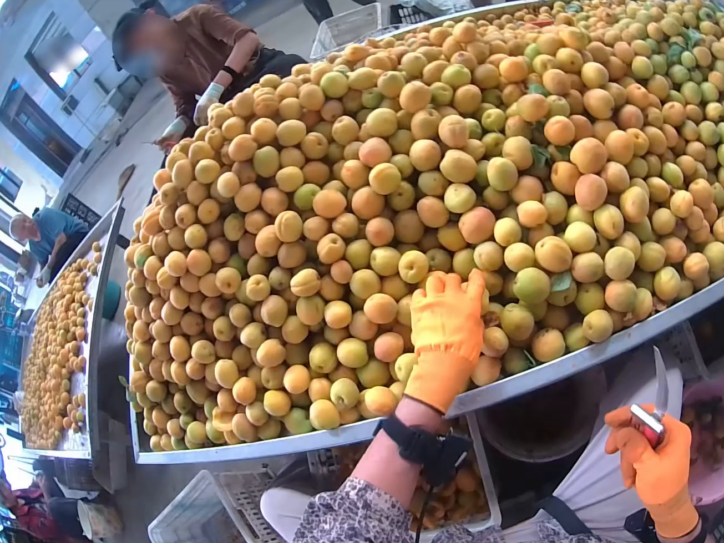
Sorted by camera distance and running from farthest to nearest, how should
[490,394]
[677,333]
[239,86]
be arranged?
[239,86]
[677,333]
[490,394]

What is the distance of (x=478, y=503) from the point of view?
529 millimetres

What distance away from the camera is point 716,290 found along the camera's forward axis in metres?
0.274

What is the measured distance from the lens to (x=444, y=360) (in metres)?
0.336

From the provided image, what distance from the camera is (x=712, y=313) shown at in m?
0.503

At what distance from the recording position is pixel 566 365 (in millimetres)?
358

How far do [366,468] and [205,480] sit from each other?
67.4 centimetres

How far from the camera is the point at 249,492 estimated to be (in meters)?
0.764

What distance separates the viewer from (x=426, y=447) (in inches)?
12.56

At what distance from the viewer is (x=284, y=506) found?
1.527ft

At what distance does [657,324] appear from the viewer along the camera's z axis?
317 mm

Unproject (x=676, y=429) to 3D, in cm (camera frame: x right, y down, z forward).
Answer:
(25.5, 13.6, 16.9)

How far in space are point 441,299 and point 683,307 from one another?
1.121 ft

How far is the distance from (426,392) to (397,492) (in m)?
0.116

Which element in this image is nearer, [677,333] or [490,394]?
[490,394]

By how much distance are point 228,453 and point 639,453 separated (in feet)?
1.897

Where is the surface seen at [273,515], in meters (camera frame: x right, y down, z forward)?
(-0.175, 0.405, 0.458)

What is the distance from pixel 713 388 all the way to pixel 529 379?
646 mm

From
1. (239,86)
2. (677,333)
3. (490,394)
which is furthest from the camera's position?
(239,86)

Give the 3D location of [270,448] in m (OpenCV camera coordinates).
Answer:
(-0.156, 0.272, 0.472)

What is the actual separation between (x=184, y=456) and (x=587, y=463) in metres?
0.706
